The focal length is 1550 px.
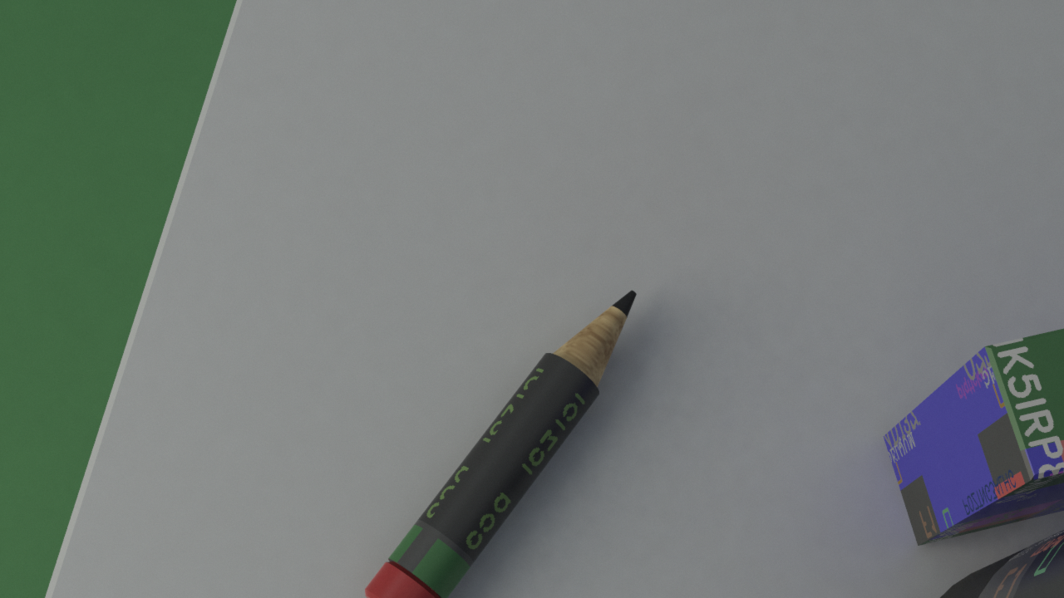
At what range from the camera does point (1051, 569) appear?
0.905 ft

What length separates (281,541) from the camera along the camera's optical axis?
352 millimetres

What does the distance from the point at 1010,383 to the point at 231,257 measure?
18.3cm

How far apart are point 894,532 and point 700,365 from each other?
59mm

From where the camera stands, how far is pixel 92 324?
3.888 feet

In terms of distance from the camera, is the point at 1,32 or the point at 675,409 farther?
the point at 1,32

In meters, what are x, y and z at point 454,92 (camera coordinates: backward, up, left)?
(-0.389, 0.052, 0.019)

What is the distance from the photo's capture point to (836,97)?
393 mm

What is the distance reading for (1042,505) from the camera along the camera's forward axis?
337 mm

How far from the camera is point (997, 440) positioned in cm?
29.8

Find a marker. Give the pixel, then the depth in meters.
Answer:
(501, 465), 0.344 meters

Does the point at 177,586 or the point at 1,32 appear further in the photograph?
the point at 1,32

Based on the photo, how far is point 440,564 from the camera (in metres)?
0.337

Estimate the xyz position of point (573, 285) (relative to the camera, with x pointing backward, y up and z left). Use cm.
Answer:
(-37.5, 0.3, -1.0)

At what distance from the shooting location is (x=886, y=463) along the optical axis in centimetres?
36.4

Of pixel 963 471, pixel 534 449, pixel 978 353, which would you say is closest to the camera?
pixel 978 353

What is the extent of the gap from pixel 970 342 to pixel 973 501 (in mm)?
67

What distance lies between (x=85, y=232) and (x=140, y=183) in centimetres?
5.8
